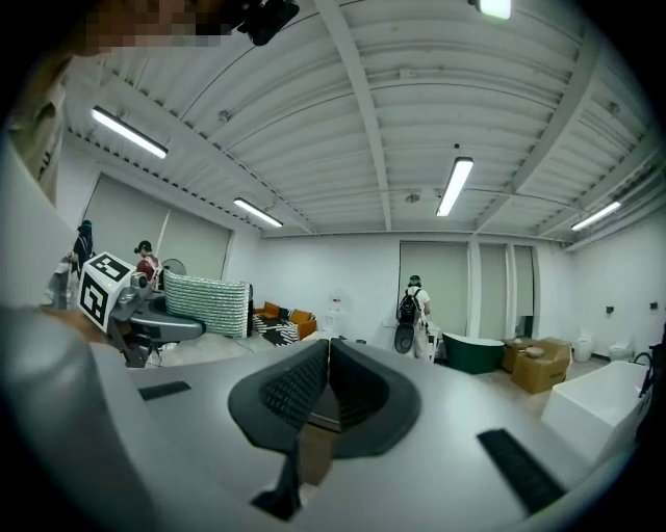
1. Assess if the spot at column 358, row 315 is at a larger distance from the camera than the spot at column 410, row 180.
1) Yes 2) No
1) Yes
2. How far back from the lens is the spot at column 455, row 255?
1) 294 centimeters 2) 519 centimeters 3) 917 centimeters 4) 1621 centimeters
1) 294 centimeters
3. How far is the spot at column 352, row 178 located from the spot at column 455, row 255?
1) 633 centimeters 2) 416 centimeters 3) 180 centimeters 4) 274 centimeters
4) 274 centimeters
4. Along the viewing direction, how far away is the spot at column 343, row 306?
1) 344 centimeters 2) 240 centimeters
1) 344 centimeters
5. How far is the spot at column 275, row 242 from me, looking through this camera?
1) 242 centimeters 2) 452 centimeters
2) 452 centimeters
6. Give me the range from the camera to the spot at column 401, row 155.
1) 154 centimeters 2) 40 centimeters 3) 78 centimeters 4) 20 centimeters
1) 154 centimeters
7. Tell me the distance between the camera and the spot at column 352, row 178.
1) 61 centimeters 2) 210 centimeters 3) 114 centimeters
2) 210 centimeters
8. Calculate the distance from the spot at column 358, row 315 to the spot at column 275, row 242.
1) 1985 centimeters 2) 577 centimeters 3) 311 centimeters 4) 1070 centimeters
3) 311 centimeters
